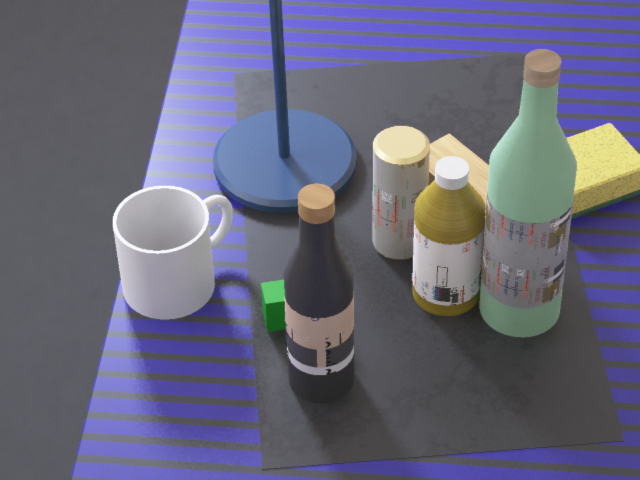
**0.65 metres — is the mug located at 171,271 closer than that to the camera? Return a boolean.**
false

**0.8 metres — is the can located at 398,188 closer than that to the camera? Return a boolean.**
false

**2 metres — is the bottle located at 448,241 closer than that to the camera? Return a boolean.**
true

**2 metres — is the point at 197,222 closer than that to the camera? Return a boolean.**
true

